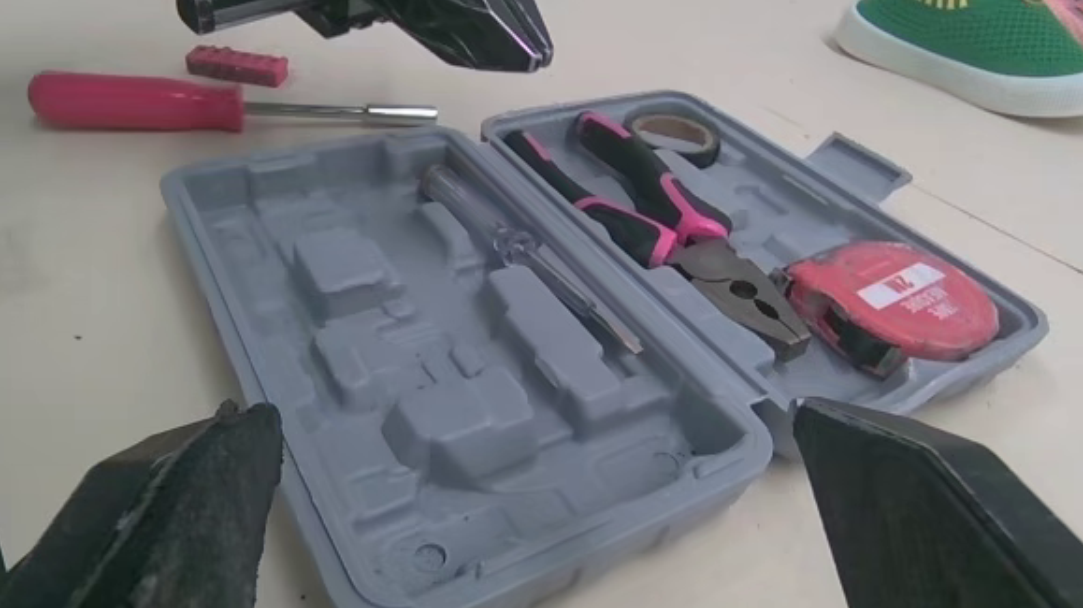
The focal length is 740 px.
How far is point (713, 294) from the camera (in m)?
0.246
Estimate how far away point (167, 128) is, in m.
0.325
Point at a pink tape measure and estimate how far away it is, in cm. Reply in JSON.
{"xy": [883, 302], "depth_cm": 23.8}
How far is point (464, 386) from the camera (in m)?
0.205
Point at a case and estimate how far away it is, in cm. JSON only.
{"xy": [487, 455], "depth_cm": 19.1}
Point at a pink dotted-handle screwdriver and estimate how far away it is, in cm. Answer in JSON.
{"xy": [68, 100], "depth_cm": 31.0}
